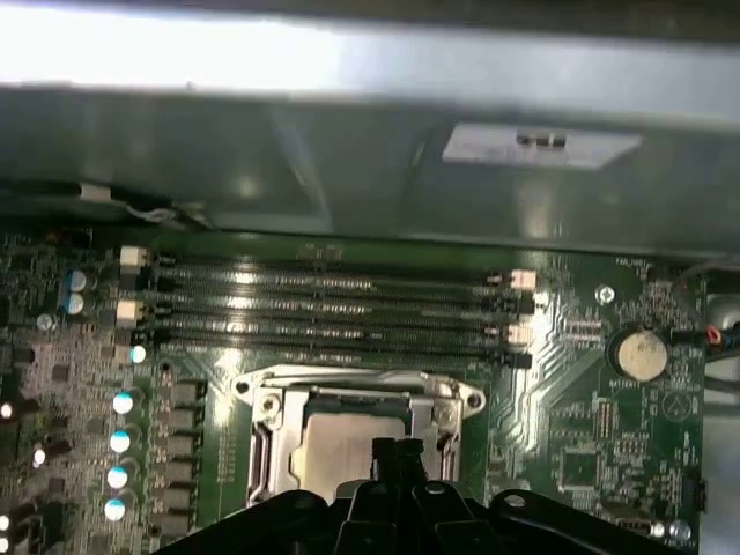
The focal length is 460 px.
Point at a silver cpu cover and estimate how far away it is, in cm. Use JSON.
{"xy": [317, 415], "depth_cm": 17.8}
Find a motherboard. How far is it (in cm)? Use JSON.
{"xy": [134, 330], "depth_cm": 17.0}
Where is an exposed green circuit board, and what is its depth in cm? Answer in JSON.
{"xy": [571, 430], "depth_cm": 18.6}
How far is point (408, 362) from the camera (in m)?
0.185
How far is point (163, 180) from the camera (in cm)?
12.8
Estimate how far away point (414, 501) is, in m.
0.112
